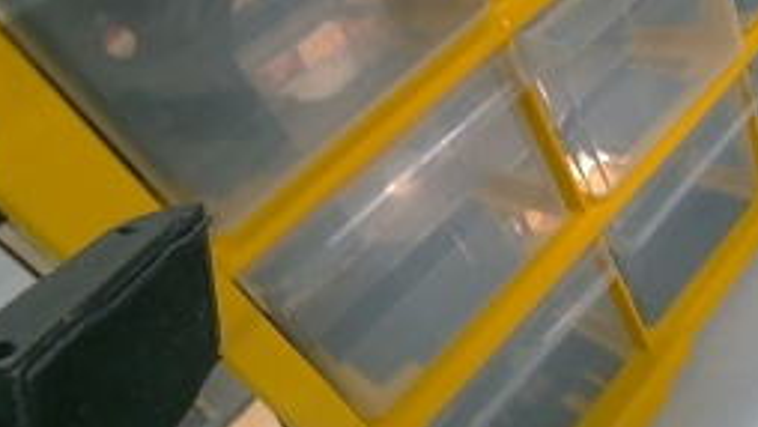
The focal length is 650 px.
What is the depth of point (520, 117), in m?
0.237
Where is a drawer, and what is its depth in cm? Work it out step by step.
Location: (380, 276)
Edges: (304, 350), (533, 141)
Size in pixels = √((533 - 304)² + (350 - 141)²) = 310 px
Physical size ≈ 11.0 cm
Depth = focal length · physical size / size in pixels = 650 · 11.0 / 310 = 23.1 cm
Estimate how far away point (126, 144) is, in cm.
15.3
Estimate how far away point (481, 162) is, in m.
0.231
